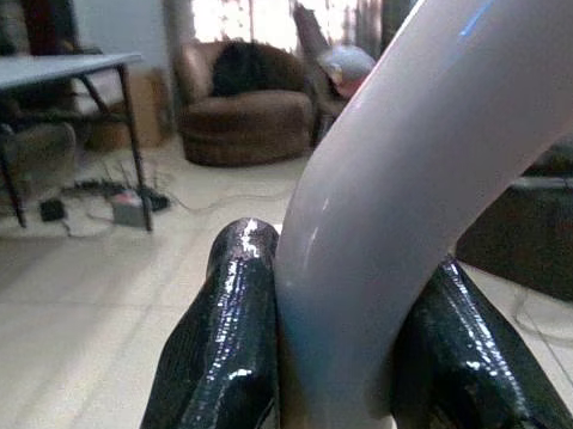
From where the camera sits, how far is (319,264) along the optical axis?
0.07 metres

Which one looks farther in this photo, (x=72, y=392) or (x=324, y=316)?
(x=72, y=392)

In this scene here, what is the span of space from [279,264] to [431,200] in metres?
0.03

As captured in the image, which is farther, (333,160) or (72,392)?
(72,392)

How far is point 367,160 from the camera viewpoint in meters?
0.06

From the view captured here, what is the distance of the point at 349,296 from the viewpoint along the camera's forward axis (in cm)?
6.5

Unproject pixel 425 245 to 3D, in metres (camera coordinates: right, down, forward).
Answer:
(0.018, 0.004, 0.064)

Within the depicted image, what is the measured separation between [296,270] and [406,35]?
3.6cm

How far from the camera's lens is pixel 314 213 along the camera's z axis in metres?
0.07

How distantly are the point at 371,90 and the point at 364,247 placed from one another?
0.88 inches

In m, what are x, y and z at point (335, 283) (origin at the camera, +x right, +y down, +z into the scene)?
(0.007, 0.009, 0.065)

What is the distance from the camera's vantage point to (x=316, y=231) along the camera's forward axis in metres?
0.07

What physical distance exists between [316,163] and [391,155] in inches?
0.76

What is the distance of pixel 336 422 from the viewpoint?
7.5cm

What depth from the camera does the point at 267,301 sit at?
71mm

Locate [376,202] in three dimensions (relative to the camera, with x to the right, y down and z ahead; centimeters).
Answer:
(1.2, -0.2, 6.3)

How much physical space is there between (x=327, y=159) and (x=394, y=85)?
1.5 centimetres

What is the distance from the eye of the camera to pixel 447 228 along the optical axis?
2.62 inches

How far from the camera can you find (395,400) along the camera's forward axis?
0.239 feet
